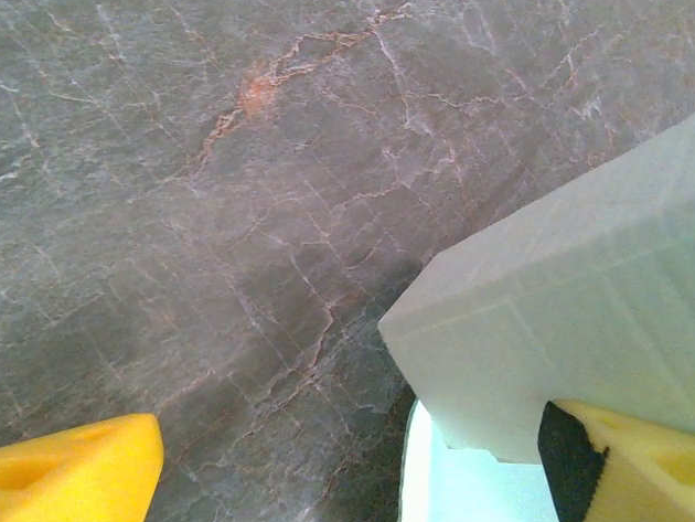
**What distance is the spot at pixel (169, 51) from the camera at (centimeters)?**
The spot at pixel (169, 51) sits about 12.5 centimetres away.

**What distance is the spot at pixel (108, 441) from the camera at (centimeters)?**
The spot at pixel (108, 441) sits about 7.6 centimetres away.

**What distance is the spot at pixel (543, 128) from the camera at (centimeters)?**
The spot at pixel (543, 128) sits about 22.1 centimetres away.

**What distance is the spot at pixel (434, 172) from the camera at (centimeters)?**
The spot at pixel (434, 172) sits about 17.5 centimetres away.

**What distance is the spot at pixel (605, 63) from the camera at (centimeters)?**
The spot at pixel (605, 63) sits about 26.7 centimetres away.

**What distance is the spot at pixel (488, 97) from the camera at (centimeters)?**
The spot at pixel (488, 97) sits about 20.1 centimetres away.

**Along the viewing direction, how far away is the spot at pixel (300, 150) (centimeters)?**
14.4 centimetres.

